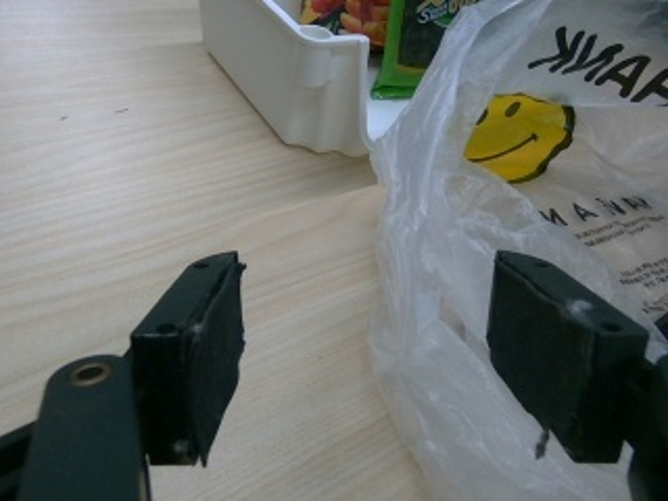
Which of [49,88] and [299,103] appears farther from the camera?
[49,88]

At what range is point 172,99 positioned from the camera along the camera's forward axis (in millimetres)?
308

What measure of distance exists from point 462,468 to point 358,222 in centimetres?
13.9

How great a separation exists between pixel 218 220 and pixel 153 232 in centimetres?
3.3

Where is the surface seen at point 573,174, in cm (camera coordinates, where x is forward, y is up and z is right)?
(31.4, 5.3, 16.6)

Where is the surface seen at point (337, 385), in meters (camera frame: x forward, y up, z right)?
(0.188, -0.056, 0.001)

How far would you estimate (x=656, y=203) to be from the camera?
0.298 metres

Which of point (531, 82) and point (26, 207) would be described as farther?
point (531, 82)

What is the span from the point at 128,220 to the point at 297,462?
0.144m

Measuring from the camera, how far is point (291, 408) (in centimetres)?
17.8

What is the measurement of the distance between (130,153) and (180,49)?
0.142m

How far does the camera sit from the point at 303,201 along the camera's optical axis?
0.858 feet

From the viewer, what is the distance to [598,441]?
7.2cm

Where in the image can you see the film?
(472, 314)

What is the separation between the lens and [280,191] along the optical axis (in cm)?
26.4

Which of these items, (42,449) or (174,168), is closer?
(42,449)

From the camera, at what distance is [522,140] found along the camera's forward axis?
30.7 centimetres

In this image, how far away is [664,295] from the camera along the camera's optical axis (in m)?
0.251
